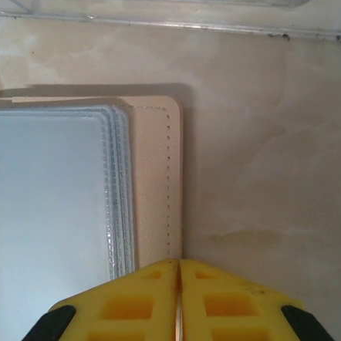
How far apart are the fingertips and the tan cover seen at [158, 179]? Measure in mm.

It's 30 millimeters.

